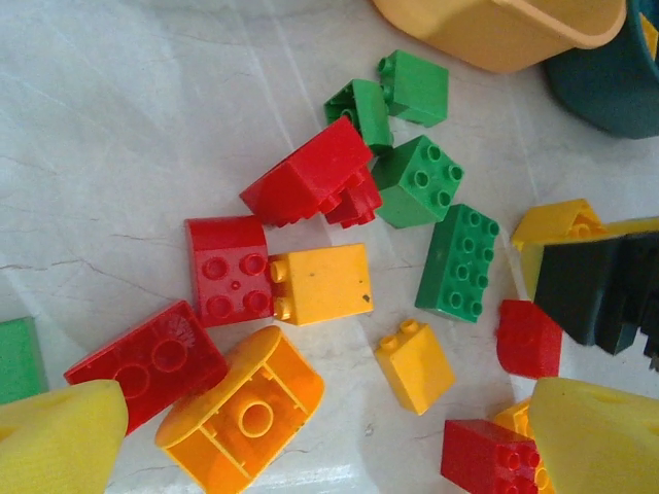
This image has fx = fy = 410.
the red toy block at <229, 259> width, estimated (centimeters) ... 3.1
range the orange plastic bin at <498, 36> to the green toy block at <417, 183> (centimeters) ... 10.7
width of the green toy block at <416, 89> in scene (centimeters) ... 4.2
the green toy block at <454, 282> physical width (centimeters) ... 3.5
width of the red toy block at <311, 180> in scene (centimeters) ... 2.5
